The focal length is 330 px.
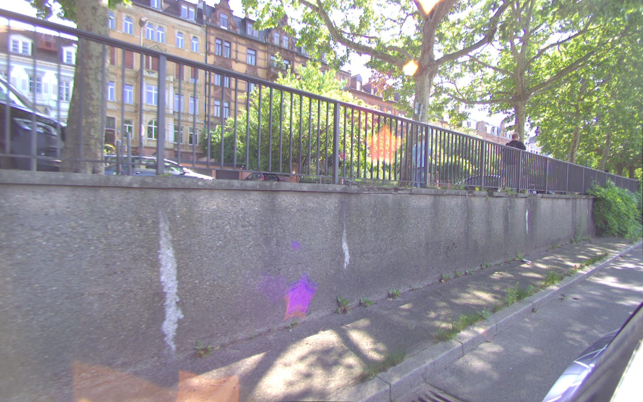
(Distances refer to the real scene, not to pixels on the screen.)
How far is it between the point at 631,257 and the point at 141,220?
11173 mm

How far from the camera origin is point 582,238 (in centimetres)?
1009

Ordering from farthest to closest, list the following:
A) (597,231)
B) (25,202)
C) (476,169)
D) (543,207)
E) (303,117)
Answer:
(597,231)
(543,207)
(476,169)
(303,117)
(25,202)

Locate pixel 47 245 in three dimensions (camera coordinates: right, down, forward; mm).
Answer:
(-1759, 306, 2171)

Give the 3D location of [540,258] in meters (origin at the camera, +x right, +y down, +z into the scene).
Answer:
(4.92, 1.31, 7.34)

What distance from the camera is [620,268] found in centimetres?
710

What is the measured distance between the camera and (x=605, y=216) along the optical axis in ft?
38.5

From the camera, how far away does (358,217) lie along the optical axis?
4.09 metres

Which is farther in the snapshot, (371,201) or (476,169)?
(476,169)

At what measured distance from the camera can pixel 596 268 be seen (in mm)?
6767

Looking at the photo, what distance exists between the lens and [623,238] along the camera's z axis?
38.6 ft

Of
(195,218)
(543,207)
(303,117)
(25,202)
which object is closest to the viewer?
(25,202)

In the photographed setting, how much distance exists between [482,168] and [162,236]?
600 cm

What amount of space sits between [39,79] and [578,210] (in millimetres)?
13265

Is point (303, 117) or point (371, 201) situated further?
point (371, 201)

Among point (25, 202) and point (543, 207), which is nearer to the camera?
point (25, 202)

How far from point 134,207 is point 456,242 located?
4911mm

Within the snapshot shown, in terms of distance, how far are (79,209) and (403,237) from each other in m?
3.76

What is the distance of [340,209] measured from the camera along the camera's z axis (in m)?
3.90

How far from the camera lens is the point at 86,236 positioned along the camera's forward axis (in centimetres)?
231

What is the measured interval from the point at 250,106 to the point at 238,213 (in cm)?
102

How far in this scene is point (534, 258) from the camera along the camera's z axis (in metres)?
7.36

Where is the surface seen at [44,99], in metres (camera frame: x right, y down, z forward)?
(-1.86, -0.64, 2.27)
